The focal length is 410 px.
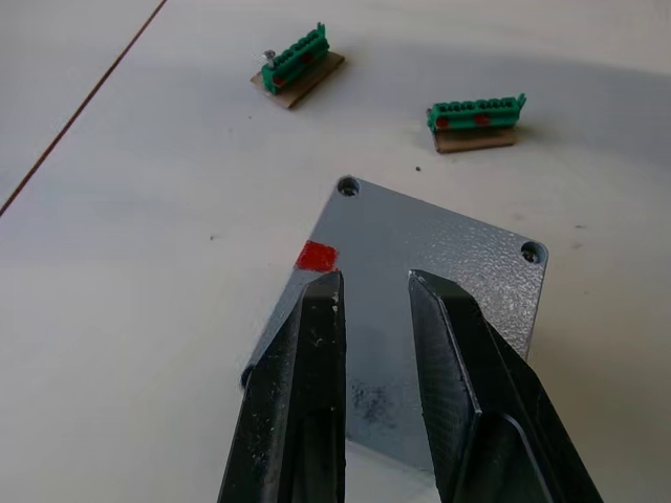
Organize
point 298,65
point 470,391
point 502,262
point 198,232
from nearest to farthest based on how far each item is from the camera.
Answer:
point 470,391, point 502,262, point 198,232, point 298,65

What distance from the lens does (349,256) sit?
0.125 meters

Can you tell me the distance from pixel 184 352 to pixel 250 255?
0.050m

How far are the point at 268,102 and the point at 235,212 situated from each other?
0.239 ft

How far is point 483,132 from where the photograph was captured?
0.220 meters

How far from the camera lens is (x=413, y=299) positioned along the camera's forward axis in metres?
0.093

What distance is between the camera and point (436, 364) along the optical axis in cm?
7.5

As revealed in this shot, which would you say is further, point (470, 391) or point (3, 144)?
point (3, 144)

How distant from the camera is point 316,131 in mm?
222

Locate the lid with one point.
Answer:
[380,299]

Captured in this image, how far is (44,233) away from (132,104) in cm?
8.5

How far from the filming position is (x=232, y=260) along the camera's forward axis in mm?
187

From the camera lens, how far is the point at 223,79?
0.237 metres

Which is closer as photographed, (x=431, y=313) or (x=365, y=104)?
(x=431, y=313)

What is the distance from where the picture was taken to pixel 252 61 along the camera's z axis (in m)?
0.244

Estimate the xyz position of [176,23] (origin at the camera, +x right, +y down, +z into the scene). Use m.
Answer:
(-0.101, -0.143, 0.258)

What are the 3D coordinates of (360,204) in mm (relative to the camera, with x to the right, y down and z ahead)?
(8, -15, 135)

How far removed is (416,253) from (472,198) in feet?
0.318
